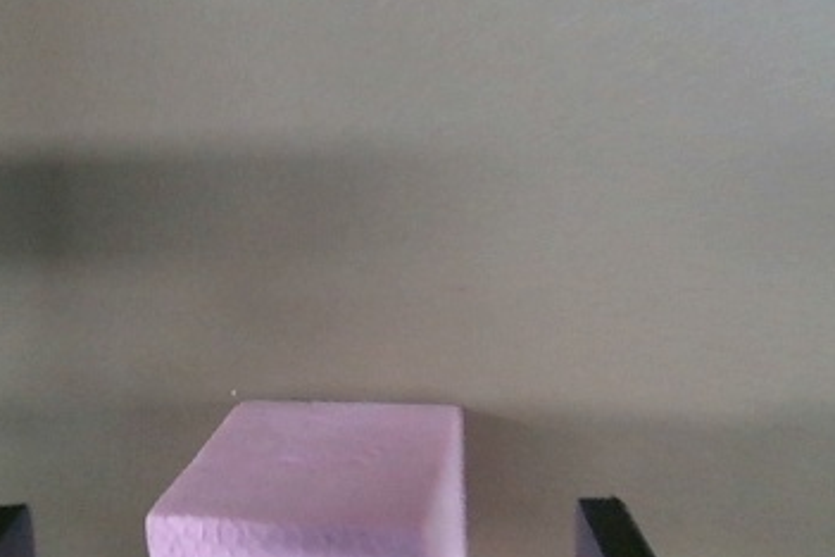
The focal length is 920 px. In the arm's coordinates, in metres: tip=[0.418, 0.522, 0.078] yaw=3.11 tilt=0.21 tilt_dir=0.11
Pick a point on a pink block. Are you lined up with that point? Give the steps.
Pink block: at (308, 536)
Going straight down, the gripper lands at: (388, 360)
Offset right in the picture ≈ -0.003 m
Offset up in the picture ≈ -0.010 m
Picture right, in the arm's axes = (cos(yaw), sin(yaw)) = (cos(3.11), sin(3.11)) = (-1.000, 0.032)
Picture up, in the arm's axes = (-sin(yaw), cos(yaw)) = (-0.032, -1.000)
Move = offset right * picture right + offset up * picture up = -0.003 * (-1.000, 0.032) + (-0.010) * (-0.032, -1.000) = (0.003, 0.010) m
New position = tip + move = (0.418, 0.522) + (0.003, 0.010) = (0.421, 0.532) m
Length of the move = sqrt(0.003^2 + 0.010^2) = 0.010 m
Lined up (within 0.02 m)? 0.010 < 0.02, so yes
